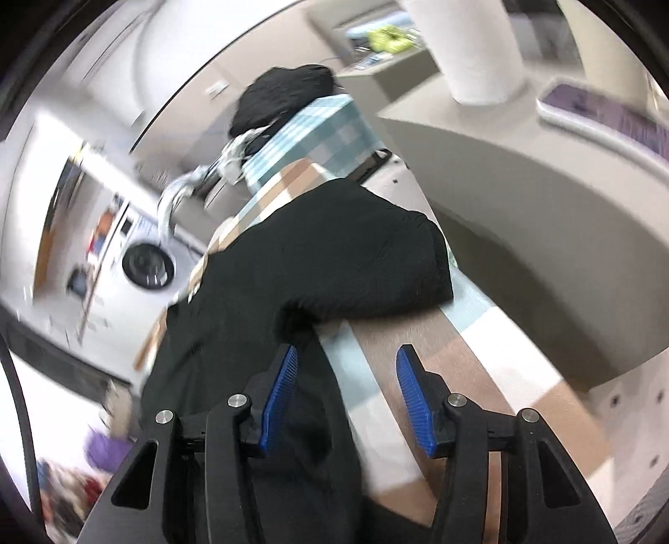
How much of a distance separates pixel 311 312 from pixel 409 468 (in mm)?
154

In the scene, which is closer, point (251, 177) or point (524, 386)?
point (524, 386)

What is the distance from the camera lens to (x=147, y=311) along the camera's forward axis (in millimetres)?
2263

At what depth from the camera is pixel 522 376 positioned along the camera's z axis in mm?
129

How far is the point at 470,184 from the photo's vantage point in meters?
0.245

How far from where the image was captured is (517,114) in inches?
5.78

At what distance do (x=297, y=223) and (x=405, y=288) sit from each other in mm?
216

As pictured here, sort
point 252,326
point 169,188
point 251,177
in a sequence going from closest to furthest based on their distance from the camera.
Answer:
point 252,326, point 251,177, point 169,188

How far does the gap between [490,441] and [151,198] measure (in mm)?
2556

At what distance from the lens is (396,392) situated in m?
0.175

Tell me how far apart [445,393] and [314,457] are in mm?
137

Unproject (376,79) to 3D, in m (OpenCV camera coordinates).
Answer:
(0.085, -0.553, 0.504)

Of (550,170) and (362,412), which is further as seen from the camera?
(362,412)

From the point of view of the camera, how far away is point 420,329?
18.8 cm

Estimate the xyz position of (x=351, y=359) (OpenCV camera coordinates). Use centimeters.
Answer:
(0.6, 5.7, 21.1)

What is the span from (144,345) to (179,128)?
8.637 feet

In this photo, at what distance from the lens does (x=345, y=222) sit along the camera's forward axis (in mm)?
285

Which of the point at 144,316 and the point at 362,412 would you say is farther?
the point at 144,316

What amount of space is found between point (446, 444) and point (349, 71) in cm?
102.8

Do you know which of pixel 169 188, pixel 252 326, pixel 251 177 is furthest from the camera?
pixel 169 188

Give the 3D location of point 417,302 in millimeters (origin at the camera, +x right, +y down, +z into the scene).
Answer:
(54, 9, 187)

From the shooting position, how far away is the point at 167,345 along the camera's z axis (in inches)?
18.55

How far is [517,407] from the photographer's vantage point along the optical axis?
0.396 feet
